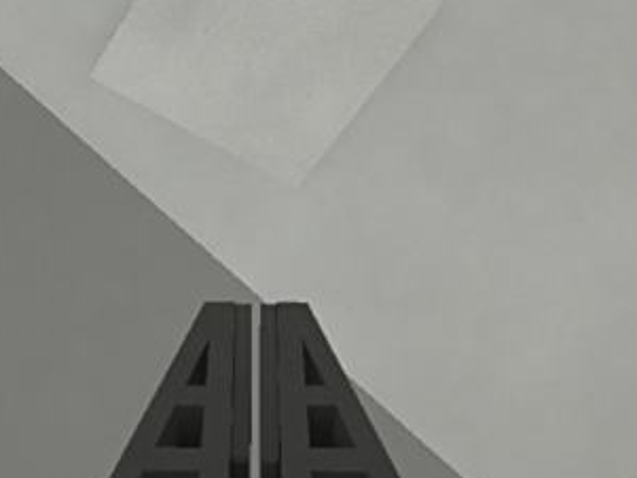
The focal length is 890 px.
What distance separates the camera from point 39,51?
205mm

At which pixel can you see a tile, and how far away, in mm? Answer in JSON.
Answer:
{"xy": [263, 26], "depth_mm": 202}

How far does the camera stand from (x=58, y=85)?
0.690 ft

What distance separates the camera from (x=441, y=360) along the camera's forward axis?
0.276 metres

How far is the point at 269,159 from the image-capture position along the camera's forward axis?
0.223 m

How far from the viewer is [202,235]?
0.240 m

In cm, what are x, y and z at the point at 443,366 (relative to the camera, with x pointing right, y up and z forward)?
(3.7, -3.9, 27.7)

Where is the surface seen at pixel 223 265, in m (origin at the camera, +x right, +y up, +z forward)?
(-0.027, -0.007, 0.247)

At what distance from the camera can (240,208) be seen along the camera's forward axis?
0.775 ft

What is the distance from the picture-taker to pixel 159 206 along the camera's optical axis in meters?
0.234

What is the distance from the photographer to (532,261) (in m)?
0.256
